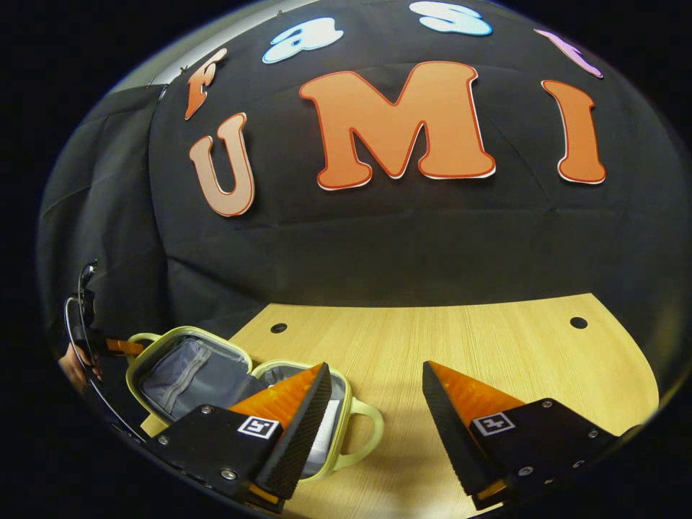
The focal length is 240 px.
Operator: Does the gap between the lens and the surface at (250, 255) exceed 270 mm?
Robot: yes
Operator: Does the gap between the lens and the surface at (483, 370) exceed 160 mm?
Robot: yes
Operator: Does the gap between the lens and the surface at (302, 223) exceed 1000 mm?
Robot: no
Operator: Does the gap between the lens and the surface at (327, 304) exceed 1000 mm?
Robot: no
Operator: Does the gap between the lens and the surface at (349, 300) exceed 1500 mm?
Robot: no
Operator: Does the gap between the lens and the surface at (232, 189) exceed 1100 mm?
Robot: no
